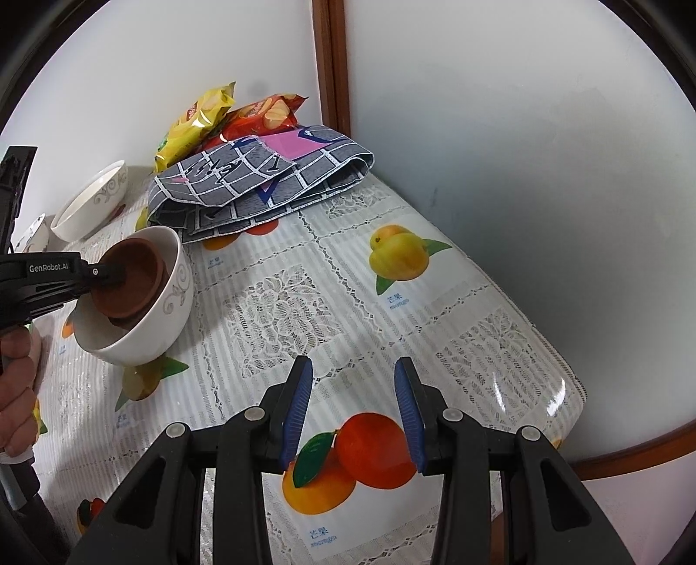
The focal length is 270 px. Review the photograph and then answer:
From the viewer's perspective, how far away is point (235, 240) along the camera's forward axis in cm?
24.6

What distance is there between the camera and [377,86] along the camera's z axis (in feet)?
1.243

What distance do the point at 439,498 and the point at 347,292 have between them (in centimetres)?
16.1

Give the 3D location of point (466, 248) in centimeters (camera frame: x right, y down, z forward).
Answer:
(17.8, -7.6, 39.3)

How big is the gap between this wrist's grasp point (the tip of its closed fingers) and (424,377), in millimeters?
61

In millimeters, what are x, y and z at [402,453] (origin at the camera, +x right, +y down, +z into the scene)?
(29, 93, 139)

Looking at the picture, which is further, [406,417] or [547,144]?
[547,144]

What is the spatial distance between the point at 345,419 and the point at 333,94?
61.2 cm

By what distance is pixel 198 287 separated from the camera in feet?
0.702

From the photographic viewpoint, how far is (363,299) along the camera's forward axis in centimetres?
20.3

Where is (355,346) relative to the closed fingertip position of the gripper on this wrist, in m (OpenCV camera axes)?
(0.000, -0.003, 0.051)

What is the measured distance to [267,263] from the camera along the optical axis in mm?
226

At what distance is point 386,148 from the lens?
0.459 metres

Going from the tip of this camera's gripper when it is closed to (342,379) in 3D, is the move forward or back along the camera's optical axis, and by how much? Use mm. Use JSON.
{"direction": "forward", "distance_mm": 39}

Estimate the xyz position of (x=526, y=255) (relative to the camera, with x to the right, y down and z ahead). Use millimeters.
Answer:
(222, -52, 291)

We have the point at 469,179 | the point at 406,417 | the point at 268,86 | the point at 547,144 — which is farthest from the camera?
the point at 268,86

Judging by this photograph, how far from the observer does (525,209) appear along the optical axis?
0.263 metres

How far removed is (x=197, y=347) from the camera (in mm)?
180

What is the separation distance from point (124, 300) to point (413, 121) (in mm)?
445

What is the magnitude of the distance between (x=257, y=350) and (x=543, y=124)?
1.121 feet

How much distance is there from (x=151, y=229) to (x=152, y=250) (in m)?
0.028

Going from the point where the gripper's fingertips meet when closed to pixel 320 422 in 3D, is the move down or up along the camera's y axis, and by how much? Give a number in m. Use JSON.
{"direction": "down", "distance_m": 0.041}

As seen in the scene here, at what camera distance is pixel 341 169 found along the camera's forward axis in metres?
0.262

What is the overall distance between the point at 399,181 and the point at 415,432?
48.3 cm

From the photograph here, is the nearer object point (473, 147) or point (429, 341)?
point (429, 341)

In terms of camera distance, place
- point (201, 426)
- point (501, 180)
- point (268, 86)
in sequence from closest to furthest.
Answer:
point (201, 426) → point (501, 180) → point (268, 86)

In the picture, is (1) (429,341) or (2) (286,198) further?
(2) (286,198)
